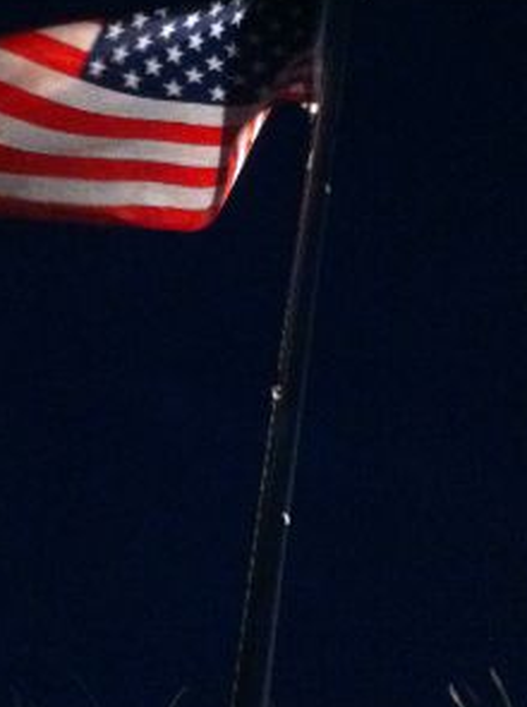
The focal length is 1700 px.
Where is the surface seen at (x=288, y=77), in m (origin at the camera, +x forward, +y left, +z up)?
(4.45, -0.06, 0.72)

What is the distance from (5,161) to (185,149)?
473 millimetres

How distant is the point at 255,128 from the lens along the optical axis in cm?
461

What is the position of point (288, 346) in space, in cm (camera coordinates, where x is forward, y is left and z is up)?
(419, -6, 2)

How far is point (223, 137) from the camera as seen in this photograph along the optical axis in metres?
4.49

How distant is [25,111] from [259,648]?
1.51m

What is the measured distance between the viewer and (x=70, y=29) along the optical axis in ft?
14.4

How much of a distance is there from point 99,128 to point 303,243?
65cm

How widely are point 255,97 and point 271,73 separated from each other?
0.25 feet

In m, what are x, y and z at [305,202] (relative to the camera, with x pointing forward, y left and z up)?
(4.28, -0.10, 0.38)

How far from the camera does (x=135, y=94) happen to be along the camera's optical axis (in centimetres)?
444

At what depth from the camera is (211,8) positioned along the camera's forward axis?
4.47 meters

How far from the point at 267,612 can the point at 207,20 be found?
156 cm

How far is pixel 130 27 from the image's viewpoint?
4.44 metres

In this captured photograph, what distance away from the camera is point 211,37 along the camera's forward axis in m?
4.47

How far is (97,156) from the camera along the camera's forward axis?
4.43m

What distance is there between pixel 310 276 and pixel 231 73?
63 cm

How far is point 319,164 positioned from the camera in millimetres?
4324
